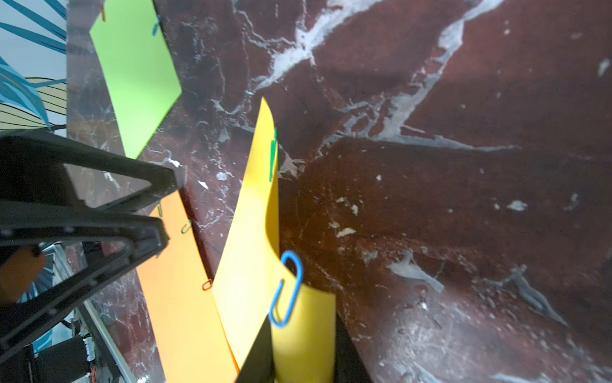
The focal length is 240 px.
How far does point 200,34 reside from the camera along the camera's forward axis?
0.21 meters

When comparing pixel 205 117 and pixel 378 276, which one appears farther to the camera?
pixel 205 117

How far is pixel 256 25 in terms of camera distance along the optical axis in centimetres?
17.2

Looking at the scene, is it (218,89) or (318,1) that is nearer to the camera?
(318,1)

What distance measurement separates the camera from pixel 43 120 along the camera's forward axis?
49.7 cm

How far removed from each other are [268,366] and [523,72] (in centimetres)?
13.6

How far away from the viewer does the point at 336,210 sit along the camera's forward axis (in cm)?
14.6

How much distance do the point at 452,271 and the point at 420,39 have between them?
104 millimetres

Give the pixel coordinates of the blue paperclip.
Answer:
(286, 290)

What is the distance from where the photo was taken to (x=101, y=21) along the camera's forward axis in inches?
12.81

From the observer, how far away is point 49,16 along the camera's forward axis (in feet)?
1.52

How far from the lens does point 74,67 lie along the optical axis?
414mm

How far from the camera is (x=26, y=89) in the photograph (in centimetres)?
46.6

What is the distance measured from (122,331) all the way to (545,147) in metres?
0.49

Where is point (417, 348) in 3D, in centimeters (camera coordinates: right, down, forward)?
(5.7, 7.5, 12.5)

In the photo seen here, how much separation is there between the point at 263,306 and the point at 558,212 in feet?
0.51

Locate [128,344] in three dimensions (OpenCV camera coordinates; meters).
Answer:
(-0.258, 0.206, 0.343)
